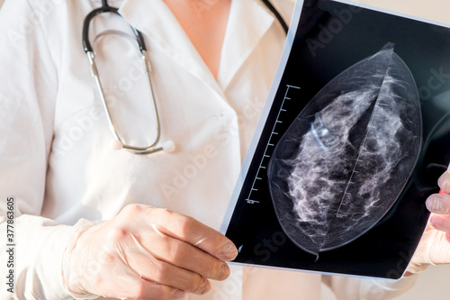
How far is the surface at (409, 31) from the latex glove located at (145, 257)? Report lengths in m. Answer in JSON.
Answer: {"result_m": 0.312}
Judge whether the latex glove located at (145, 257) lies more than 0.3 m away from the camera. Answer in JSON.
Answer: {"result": true}
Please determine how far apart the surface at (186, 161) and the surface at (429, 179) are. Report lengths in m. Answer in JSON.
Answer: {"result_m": 0.255}
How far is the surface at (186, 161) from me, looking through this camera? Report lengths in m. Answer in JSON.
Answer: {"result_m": 0.761}
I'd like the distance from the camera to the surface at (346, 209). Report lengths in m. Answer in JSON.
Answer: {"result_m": 0.640}
